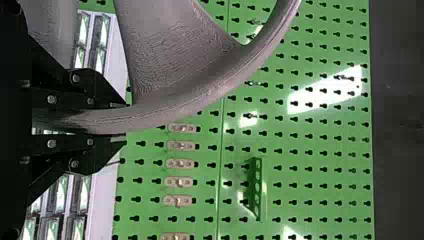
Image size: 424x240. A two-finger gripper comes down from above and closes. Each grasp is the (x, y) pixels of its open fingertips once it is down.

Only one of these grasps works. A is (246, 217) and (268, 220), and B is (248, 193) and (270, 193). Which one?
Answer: B

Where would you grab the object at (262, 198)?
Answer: [[248, 182], [271, 183]]

